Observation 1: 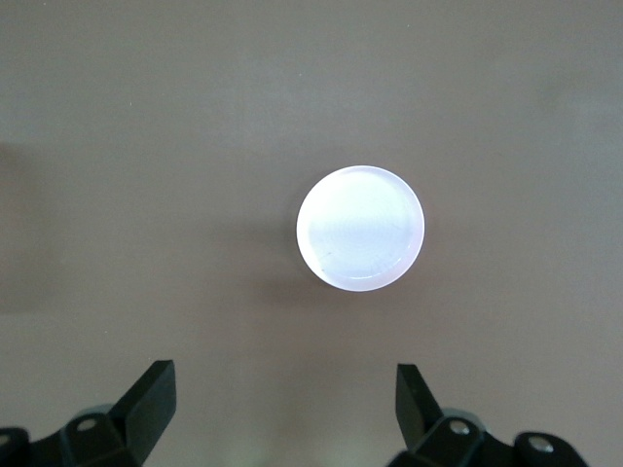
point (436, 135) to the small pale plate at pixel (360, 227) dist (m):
0.172
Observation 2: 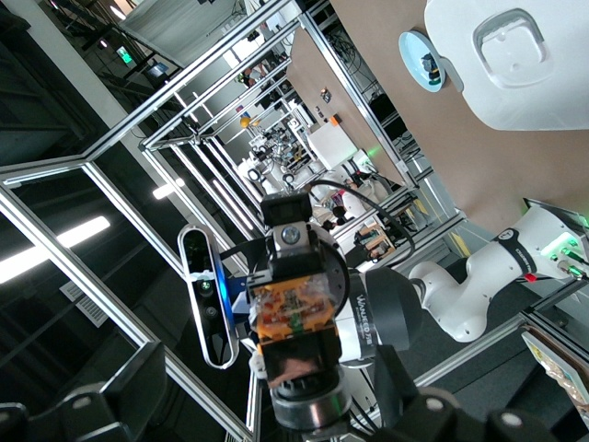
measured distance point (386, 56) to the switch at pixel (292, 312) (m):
1.279
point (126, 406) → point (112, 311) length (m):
1.096
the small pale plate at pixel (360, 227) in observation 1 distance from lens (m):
0.560
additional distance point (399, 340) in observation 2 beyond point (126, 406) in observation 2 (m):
0.259
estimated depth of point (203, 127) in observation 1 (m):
0.534
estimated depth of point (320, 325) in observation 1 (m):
0.595
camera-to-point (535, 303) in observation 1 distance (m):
0.592
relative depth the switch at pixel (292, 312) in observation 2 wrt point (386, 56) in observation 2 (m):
-1.077
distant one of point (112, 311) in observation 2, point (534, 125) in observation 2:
point (112, 311) in observation 2
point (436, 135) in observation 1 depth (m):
0.540
